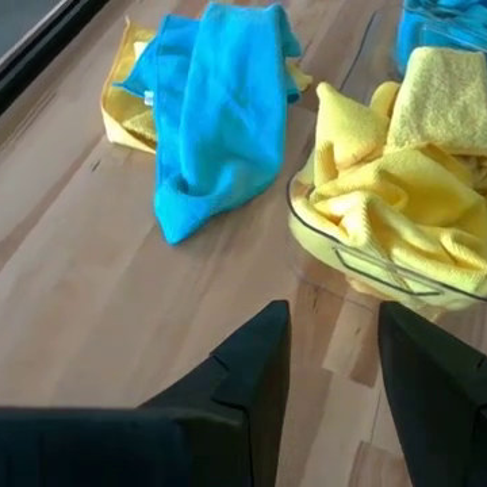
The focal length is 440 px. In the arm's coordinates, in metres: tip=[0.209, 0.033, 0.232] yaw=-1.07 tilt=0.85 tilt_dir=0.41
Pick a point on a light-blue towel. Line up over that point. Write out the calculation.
Light-blue towel: at (210, 68)
Where the gripper would land: (278, 428)
Gap right in the image ≈ -0.076 m
Gap up in the image ≈ 0.305 m
Image right, in the arm's axes = (cos(yaw), sin(yaw)) = (cos(-1.07), sin(-1.07)) = (0.480, -0.877)
Image up, in the arm's axes = (-sin(yaw), cos(yaw)) = (0.877, 0.480)
Move = gap right × image right + gap up × image up = -0.076 × (0.480, -0.877) + 0.305 × (0.877, 0.480) = (0.231, 0.213) m
Target = tip + move = (0.209, 0.033) + (0.231, 0.213) = (0.440, 0.246) m
Length of the move = √(0.231² + 0.213²) = 0.314 m
Lined up before the move (within 0.02 m)? 0.314 ≥ 0.02, so no
